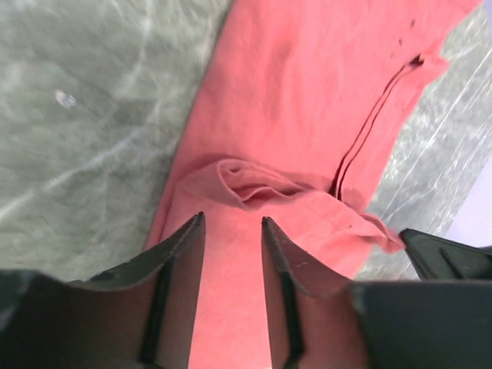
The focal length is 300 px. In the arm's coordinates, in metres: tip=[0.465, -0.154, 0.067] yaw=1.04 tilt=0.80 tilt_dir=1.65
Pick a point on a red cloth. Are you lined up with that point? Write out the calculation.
Red cloth: at (311, 88)
Going straight down, the gripper lands at: (191, 192)
Gap right in the picture ≈ 0.095 m
Gap up in the picture ≈ 0.051 m
Picture right, in the arm's axes = (cos(yaw), sin(yaw)) = (cos(1.04), sin(1.04)) = (0.506, 0.862)
Picture up, in the arm's axes = (-sin(yaw), cos(yaw)) = (-0.862, 0.506)
Move = gap right × picture right + gap up × picture up = 0.095 × (0.506, 0.862) + 0.051 × (-0.862, 0.506) = (0.004, 0.108) m
Target = tip + move = (0.465, -0.154) + (0.004, 0.108) = (0.469, -0.046) m
Distance to move = √(0.004² + 0.108²) = 0.108 m
Lined up (within 0.02 m)? 0.108 ≥ 0.02, so no
